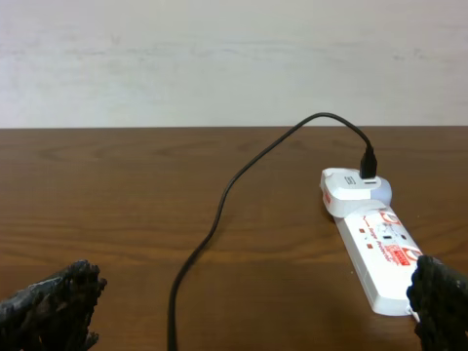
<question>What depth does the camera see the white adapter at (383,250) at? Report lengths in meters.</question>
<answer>Roughly 0.301 meters from the viewpoint.</answer>
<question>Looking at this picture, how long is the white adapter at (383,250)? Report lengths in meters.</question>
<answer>That's around 0.160 meters.</answer>
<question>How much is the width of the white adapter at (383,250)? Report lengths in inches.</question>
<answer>That'd be about 2.5 inches.</answer>
